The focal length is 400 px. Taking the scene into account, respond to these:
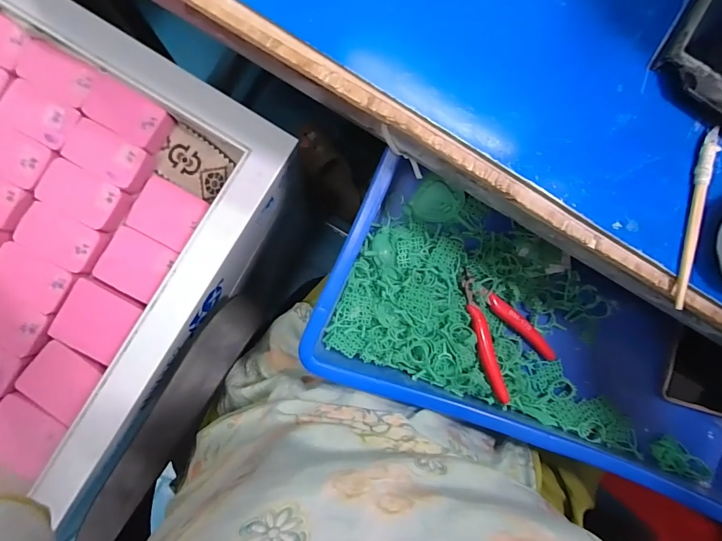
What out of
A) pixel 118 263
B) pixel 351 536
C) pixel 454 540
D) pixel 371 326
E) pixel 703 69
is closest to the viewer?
pixel 351 536

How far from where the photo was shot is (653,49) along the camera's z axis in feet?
0.830

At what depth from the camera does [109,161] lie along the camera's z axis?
0.388 meters

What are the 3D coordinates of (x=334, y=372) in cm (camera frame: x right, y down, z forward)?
(-2.2, 8.4, 32.6)

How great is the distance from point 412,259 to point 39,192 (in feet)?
1.197

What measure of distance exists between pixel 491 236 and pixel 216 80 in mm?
789

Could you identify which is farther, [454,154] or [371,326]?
[371,326]

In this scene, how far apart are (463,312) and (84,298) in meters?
0.364

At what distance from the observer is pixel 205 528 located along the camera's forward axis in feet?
0.643

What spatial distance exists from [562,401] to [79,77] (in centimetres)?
57.0

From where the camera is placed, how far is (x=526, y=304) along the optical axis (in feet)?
1.253

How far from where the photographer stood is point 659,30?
0.842 ft

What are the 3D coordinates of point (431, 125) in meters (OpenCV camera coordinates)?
(0.043, -0.089, 0.244)

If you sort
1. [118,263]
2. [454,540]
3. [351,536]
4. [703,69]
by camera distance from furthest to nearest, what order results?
[118,263] → [703,69] → [454,540] → [351,536]

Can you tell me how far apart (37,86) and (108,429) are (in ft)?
1.107

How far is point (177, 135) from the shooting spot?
423mm

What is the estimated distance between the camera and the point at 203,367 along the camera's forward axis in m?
0.386

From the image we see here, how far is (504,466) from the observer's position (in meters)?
0.322

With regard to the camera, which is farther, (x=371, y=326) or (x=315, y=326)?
(x=371, y=326)

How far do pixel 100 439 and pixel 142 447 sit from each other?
3.6 centimetres

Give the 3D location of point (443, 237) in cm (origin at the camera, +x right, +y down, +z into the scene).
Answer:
(7.6, -3.1, 36.4)

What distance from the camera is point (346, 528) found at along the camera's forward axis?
193 millimetres

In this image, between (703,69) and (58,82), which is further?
(58,82)
